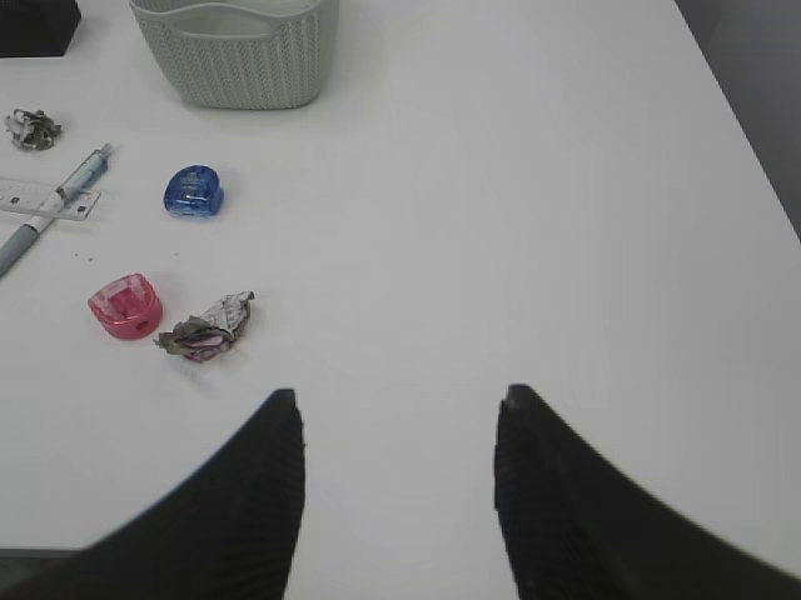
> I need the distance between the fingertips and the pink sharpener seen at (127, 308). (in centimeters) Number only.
31.3
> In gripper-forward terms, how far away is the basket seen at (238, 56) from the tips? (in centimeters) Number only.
40.2
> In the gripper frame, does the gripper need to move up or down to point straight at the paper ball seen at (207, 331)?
down
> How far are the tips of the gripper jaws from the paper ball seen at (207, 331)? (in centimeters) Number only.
27.3
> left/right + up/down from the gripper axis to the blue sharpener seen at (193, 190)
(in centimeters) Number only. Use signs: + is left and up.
(14.1, -5.4)
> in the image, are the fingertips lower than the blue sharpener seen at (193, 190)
yes
